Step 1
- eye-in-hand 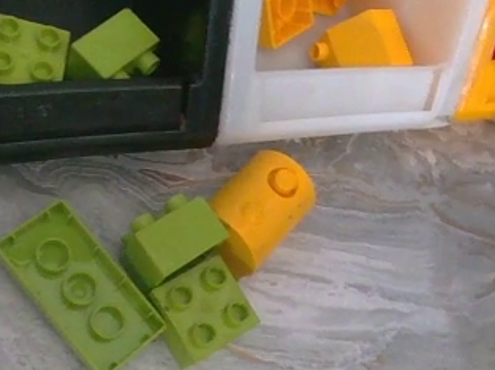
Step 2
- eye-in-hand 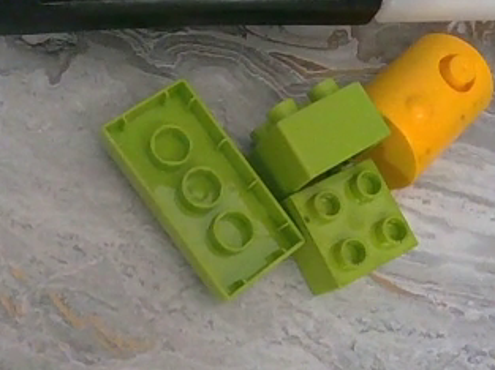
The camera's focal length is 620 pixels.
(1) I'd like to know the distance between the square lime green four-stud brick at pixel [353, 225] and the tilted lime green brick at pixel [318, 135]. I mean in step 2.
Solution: about 0.030 m
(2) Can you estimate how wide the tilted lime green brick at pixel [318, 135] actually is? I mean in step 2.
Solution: about 0.021 m
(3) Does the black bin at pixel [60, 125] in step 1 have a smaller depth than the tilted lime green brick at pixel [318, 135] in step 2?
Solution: no
